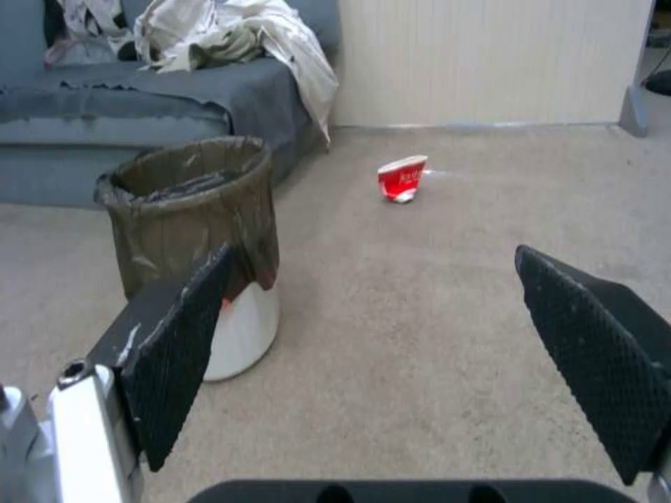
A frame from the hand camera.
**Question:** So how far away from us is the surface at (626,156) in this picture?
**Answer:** Roughly 42.5 in

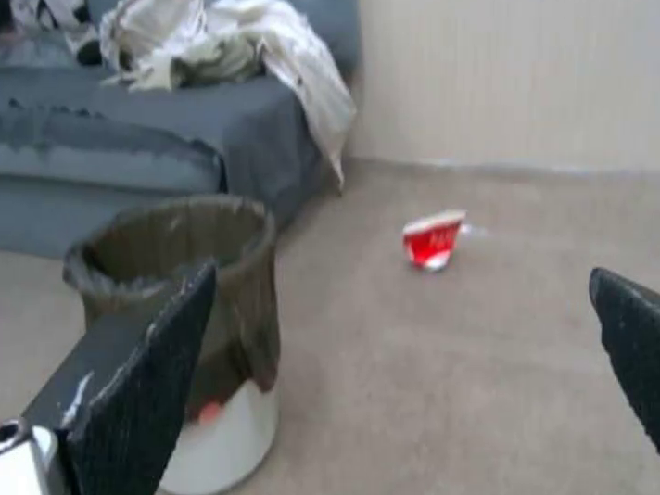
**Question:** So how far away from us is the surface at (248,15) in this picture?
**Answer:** Roughly 52.3 in

